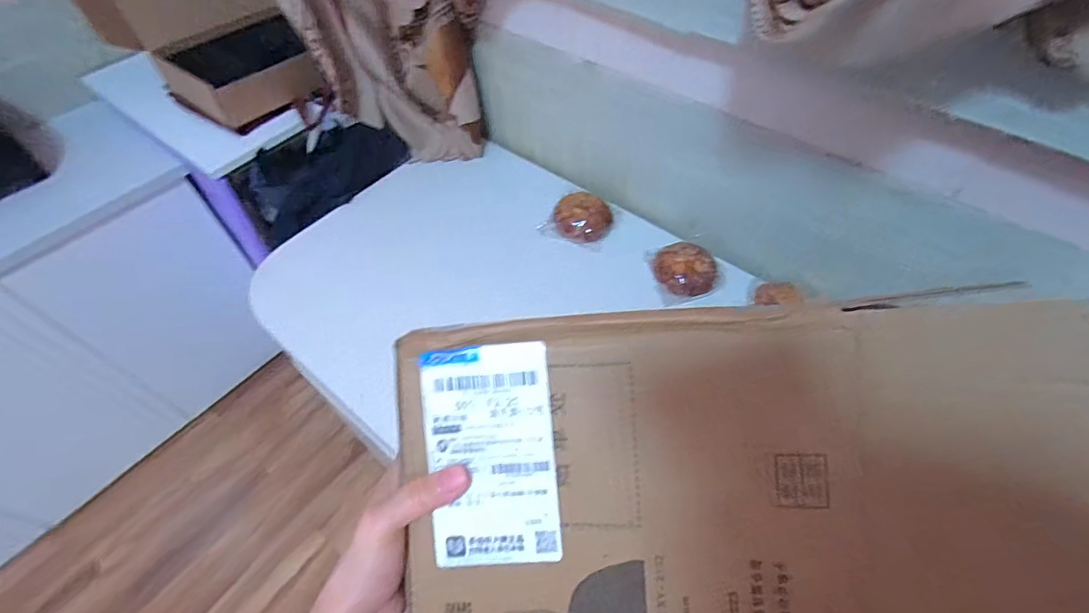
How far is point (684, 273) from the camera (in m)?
0.803
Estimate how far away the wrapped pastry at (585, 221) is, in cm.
92.3
